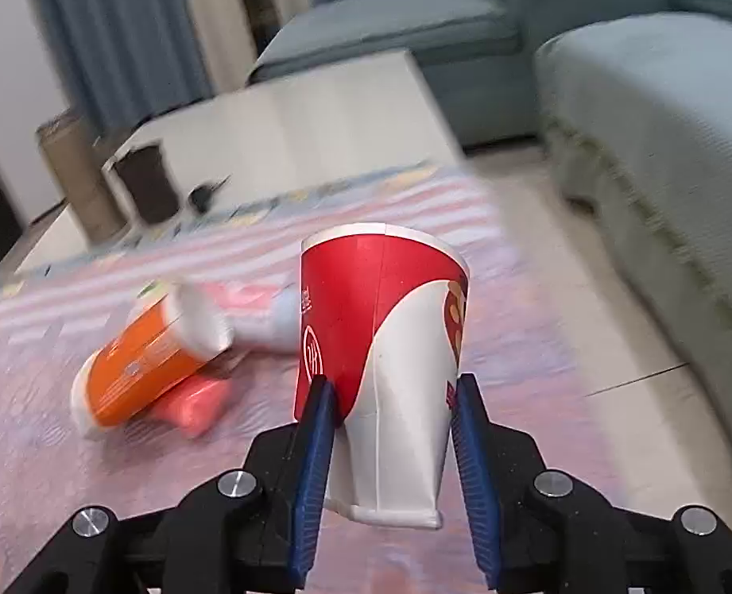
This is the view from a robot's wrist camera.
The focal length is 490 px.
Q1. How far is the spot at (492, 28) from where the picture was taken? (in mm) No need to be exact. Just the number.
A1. 1090

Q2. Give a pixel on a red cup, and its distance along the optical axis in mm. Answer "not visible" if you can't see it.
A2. (390, 347), 115 millimetres

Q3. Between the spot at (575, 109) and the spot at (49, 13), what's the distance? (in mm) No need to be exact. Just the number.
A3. 2391

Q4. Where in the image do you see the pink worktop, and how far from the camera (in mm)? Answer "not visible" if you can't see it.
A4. (25, 474), 315 millimetres

